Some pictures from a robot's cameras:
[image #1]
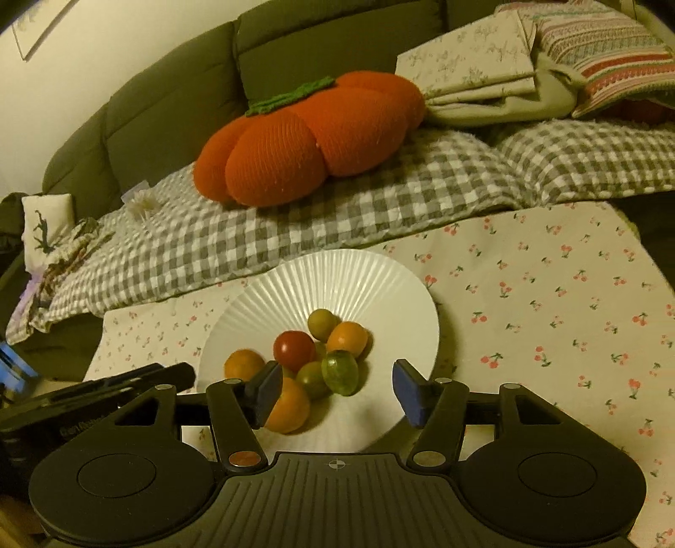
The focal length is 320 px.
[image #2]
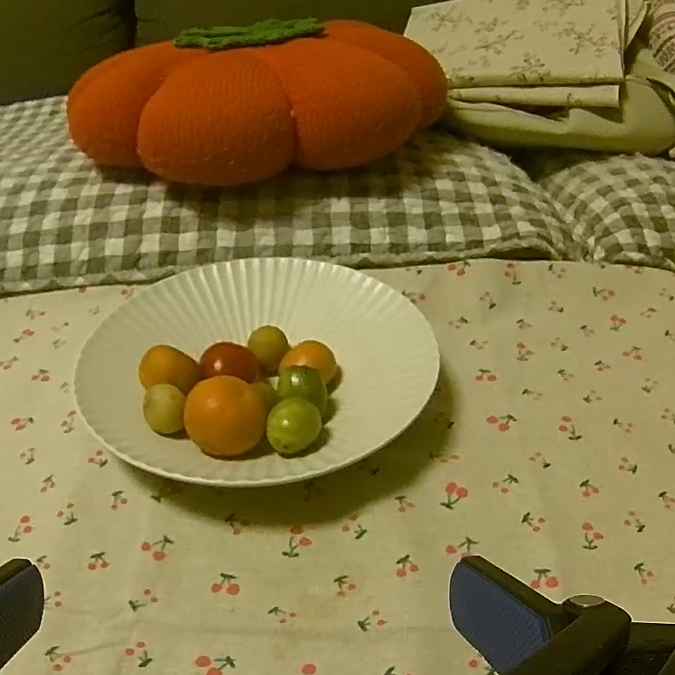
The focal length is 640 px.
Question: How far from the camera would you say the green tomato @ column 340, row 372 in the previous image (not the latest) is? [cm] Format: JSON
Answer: {"answer_cm": 22.3}

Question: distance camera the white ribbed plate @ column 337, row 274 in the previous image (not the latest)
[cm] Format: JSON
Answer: {"answer_cm": 30.8}

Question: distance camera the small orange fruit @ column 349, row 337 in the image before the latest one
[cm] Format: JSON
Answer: {"answer_cm": 24.9}

